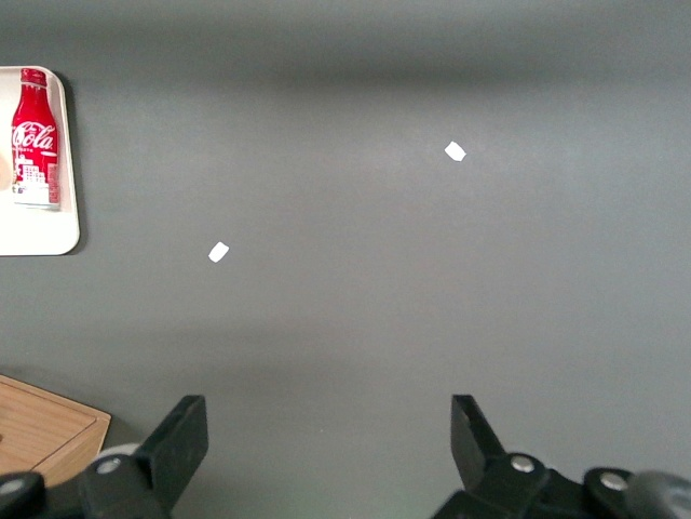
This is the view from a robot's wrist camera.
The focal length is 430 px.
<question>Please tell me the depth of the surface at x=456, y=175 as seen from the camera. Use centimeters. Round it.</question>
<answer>Its depth is about 58 cm.</answer>
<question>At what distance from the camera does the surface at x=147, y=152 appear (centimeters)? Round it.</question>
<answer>It's 57 cm away.</answer>
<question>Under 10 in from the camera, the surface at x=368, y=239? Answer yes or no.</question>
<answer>No</answer>
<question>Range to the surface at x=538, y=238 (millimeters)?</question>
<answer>Somewhere near 589 mm.</answer>
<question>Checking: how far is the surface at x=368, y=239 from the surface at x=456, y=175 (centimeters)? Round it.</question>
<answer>Just about 15 cm.</answer>
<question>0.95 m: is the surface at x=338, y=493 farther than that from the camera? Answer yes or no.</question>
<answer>No</answer>
